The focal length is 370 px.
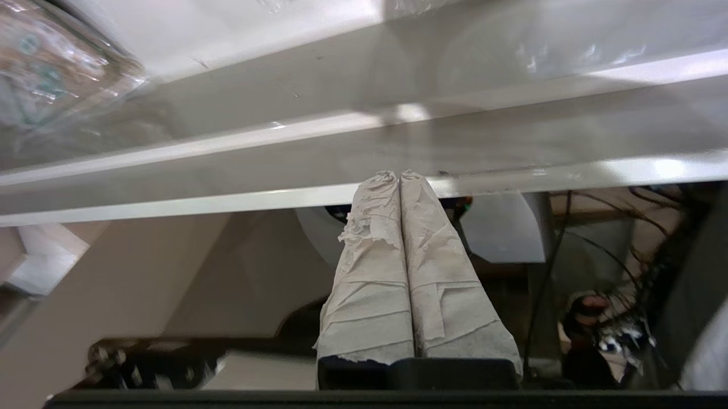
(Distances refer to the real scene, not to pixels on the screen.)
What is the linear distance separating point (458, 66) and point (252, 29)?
209 millimetres

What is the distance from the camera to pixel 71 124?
0.533 metres

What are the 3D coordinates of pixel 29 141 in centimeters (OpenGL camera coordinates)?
(-58.1, 11.7, -60.9)

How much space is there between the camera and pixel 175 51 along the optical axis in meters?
0.405

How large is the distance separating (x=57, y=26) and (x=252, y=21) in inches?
9.75

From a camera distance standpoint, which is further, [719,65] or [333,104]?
[333,104]

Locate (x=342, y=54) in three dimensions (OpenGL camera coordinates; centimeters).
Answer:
(-2.3, 15.4, -35.7)

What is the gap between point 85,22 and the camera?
40.1cm

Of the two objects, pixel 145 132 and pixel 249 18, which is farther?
pixel 145 132

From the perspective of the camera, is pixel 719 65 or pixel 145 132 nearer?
pixel 719 65

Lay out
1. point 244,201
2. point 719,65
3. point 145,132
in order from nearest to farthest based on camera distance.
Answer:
point 719,65
point 244,201
point 145,132

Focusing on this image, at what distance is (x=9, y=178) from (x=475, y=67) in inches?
29.41

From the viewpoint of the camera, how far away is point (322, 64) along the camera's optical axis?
368 mm

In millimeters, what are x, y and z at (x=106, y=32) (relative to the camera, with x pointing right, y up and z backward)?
(-295, 202, -402)

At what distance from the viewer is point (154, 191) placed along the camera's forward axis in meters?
0.410

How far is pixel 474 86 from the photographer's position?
0.310 m

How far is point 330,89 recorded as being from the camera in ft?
1.217

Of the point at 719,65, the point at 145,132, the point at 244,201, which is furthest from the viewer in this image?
the point at 145,132

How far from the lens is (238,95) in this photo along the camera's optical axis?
0.413m

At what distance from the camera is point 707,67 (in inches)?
9.05

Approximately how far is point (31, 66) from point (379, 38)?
17.41 inches

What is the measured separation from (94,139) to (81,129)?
2.7 cm

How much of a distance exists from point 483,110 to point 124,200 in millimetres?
413
